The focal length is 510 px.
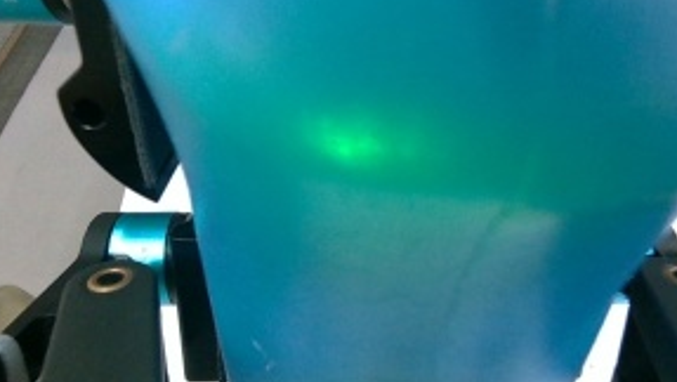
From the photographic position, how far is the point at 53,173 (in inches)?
44.13

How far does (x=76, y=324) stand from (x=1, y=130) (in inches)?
54.89

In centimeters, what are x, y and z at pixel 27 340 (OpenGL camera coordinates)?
(-4.4, -2.1, -7.1)

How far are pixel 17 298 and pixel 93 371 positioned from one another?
427 mm

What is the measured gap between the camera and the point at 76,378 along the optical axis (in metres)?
0.053

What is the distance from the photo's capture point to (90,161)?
1148mm

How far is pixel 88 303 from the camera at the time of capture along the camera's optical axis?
0.065 meters

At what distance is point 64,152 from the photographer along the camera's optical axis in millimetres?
1160

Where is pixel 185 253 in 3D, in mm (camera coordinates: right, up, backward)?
(-26, -11, -87)

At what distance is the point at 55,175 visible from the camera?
3.669ft

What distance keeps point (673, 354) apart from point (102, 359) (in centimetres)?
6.6

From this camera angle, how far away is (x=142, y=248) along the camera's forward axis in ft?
0.279

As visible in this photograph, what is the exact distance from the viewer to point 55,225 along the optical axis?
104.0 centimetres

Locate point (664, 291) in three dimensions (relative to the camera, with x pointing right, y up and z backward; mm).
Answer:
(43, -13, -71)

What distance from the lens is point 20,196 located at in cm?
108.1
